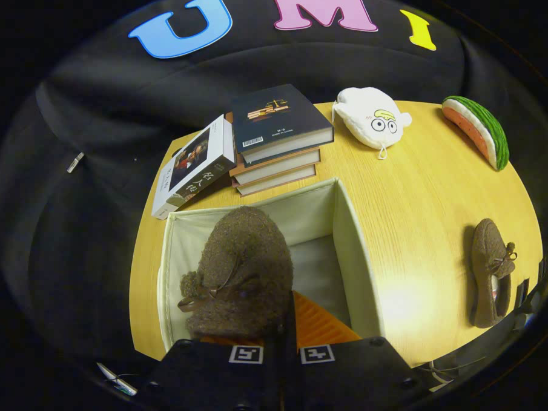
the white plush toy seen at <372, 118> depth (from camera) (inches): 13.3
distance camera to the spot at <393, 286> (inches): 9.9
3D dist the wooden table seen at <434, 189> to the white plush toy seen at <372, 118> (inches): 8.4
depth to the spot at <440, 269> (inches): 9.2
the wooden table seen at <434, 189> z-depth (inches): 12.3
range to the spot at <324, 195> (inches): 7.8
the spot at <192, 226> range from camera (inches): 8.7
